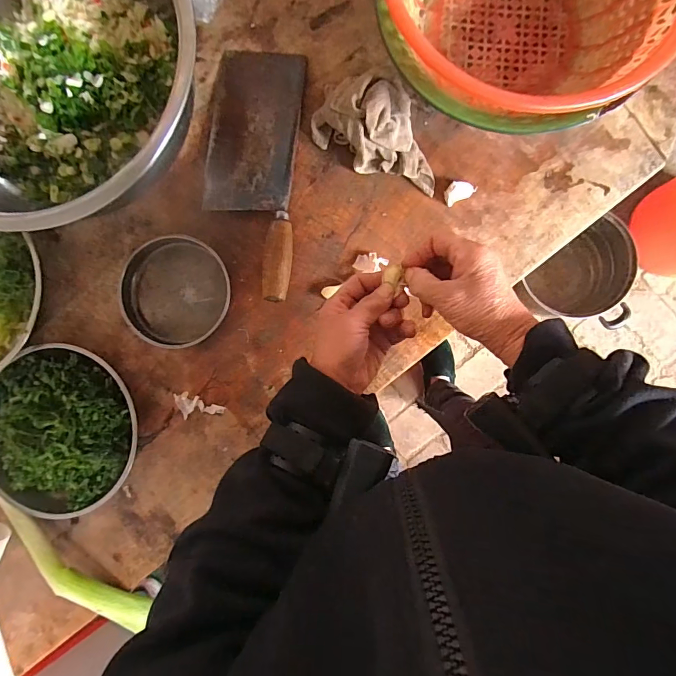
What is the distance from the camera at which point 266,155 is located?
47.2 centimetres

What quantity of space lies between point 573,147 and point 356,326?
347 mm

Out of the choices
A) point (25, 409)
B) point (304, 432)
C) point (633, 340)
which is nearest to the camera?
point (304, 432)

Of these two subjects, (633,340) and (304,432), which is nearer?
(304,432)

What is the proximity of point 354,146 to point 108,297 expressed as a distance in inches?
13.62

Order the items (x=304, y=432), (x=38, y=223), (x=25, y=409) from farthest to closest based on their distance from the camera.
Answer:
(x=25, y=409) → (x=38, y=223) → (x=304, y=432)

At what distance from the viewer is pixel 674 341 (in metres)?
1.092

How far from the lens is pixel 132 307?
0.484 meters

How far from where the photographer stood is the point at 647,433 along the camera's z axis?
0.249 meters

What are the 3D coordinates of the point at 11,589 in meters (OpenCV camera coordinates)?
(-0.407, 0.313, 0.502)

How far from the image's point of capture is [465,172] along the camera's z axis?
1.520ft

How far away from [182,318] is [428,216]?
1.036 feet

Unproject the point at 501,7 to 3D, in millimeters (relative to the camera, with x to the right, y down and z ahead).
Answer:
(181, -367, 447)

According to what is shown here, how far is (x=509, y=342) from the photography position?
30.6cm

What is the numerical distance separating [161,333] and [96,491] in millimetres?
198

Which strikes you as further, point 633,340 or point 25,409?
point 633,340

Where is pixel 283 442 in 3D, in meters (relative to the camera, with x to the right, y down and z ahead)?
(-0.042, 0.081, 0.310)

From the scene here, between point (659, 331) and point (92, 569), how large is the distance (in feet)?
4.436

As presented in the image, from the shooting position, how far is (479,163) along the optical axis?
0.463 metres

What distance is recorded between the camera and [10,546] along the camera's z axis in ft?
1.599

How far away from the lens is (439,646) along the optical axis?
144 mm

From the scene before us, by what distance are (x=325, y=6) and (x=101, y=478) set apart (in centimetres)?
61.5

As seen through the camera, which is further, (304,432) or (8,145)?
(8,145)
